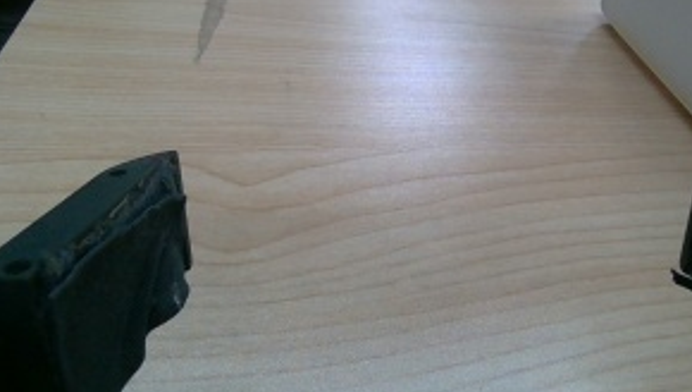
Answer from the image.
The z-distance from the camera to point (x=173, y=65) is 20.2 centimetres.
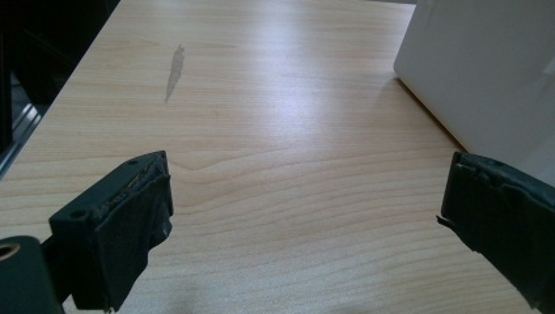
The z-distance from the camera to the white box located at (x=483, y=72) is 17.8 centimetres.
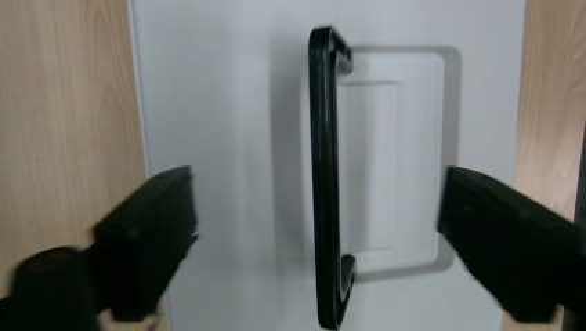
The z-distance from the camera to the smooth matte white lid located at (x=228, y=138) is 12.6 centimetres.
